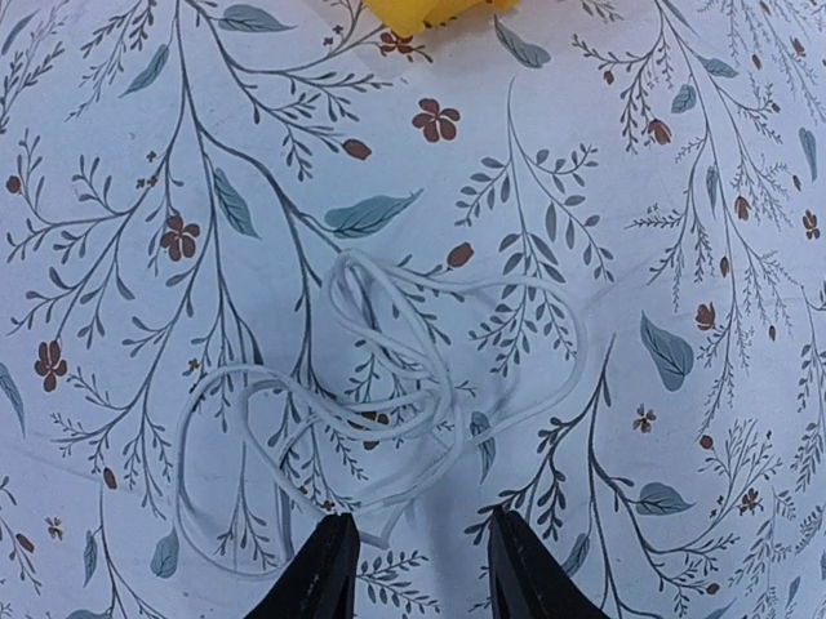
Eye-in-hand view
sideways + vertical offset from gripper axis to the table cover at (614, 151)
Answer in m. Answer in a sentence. The sideways and vertical offset from the gripper's axis to the table cover at (614, 151) is 0.075 m to the right and 0.077 m up.
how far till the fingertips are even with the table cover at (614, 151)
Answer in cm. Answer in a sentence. Along the tool axis, the table cover at (614, 151) sits beyond the tool tip by 9.7 cm.
